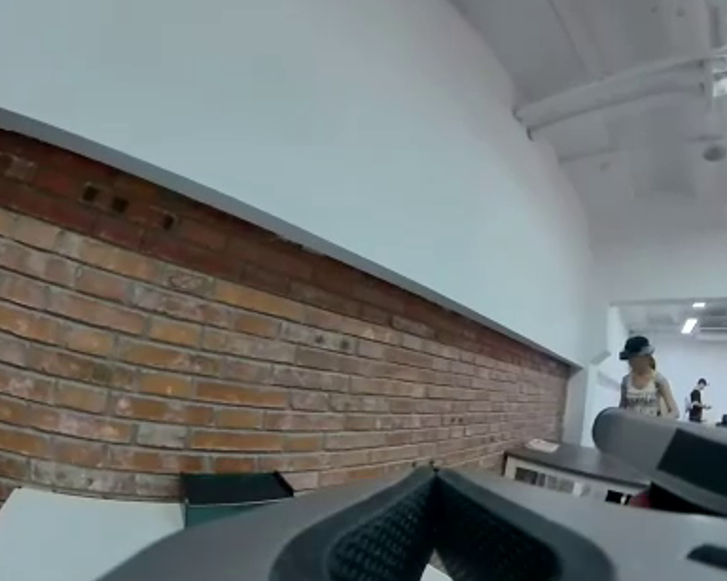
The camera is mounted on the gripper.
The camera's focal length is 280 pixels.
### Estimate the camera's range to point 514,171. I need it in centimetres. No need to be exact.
That's 143 centimetres.

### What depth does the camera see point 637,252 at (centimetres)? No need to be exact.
That's 211 centimetres.

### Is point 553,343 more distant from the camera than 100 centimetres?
Yes

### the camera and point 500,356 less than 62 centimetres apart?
No

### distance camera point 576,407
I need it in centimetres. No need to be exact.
Maybe 208 centimetres.

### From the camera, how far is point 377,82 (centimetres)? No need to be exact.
It's 86 centimetres away.

